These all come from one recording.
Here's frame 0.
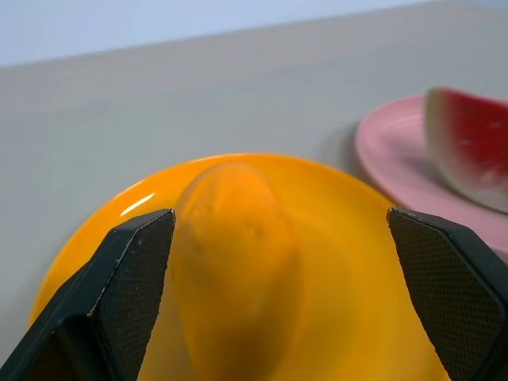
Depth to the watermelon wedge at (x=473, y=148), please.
0.204m.
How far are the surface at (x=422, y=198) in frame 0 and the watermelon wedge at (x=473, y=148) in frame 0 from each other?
0.046m.
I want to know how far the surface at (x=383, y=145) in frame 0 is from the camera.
0.256m.
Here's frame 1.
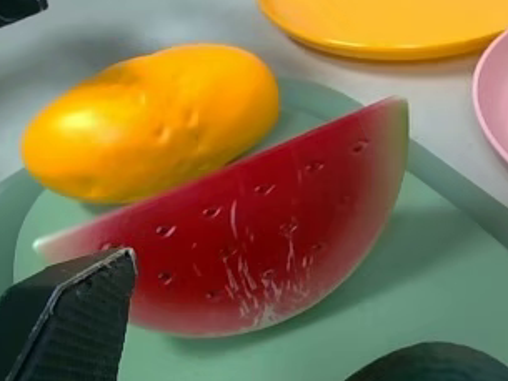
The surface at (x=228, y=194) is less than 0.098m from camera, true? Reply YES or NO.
NO.
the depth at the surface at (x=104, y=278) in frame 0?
0.061m.
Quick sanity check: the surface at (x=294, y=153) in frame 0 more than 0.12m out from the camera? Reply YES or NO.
YES.
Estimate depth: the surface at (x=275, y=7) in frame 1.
0.412m.
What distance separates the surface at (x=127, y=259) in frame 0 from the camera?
0.068m.
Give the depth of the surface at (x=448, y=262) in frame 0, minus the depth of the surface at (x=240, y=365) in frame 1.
-0.144m.
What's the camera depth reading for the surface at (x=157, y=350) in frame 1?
0.228m.
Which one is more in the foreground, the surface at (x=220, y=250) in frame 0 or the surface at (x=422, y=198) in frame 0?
The surface at (x=220, y=250) in frame 0.
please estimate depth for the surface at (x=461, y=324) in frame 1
0.210m.
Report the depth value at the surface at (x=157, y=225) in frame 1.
0.201m.
